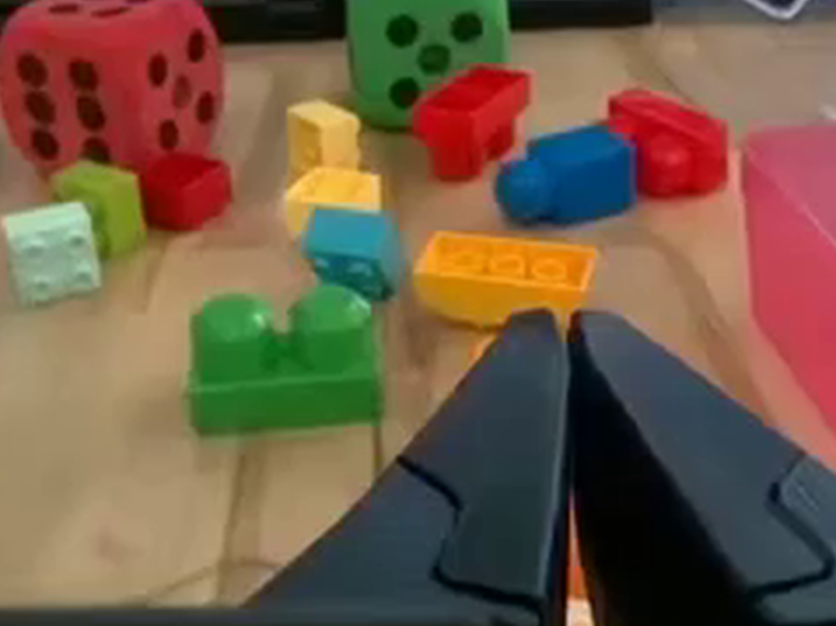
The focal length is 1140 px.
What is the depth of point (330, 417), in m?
0.38
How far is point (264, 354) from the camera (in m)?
0.37
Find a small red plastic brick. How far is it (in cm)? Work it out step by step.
Location: (183, 183)
Endpoints: (141, 190), (232, 190)
Size in the image = 232 - 141 = 91 px
True size ≈ 3.9 cm
Distance = focal length * true size / size in the image = 1140 * 3.9 / 91 = 48.9 cm
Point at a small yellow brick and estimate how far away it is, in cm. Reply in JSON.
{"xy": [330, 187], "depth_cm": 49.0}
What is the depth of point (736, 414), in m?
0.08
